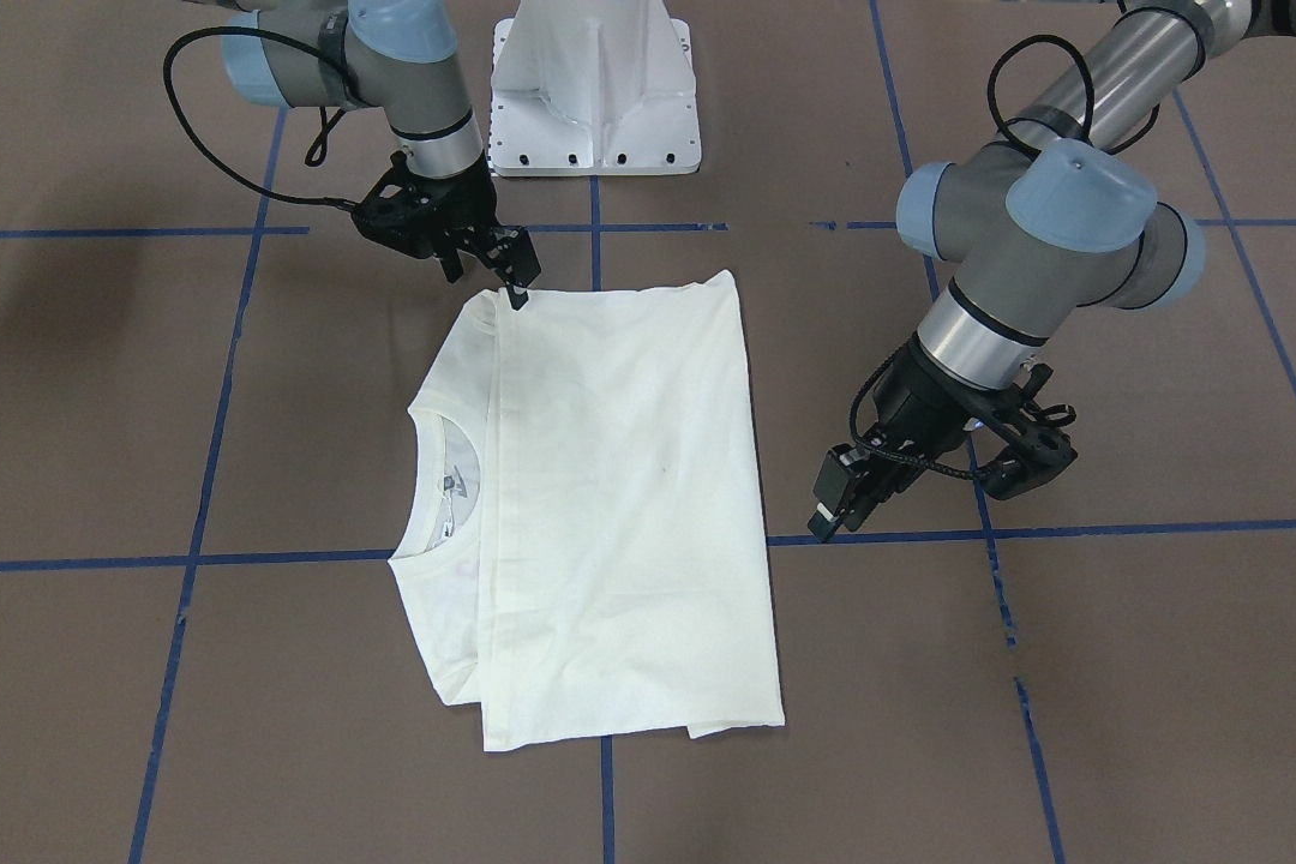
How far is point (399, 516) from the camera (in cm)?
84.2
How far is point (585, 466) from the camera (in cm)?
86.2
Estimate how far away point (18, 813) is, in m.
0.717
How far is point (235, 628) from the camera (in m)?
0.784
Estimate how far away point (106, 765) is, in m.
0.728
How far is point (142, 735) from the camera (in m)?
0.744
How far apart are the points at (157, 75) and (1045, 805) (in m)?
1.295
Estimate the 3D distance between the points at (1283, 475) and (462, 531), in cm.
88.4
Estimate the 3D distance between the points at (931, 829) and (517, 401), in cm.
57.4
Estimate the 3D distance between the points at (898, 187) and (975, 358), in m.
0.582
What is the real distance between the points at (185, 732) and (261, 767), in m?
0.080
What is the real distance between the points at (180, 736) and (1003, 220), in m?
0.796
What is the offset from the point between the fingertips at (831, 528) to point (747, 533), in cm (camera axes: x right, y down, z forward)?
-5.5, 2.0, 13.9
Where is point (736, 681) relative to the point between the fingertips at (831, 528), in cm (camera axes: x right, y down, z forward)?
-7.1, 15.1, 8.1
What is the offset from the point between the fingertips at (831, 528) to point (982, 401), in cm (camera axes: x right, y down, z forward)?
7.1, -10.0, -14.0
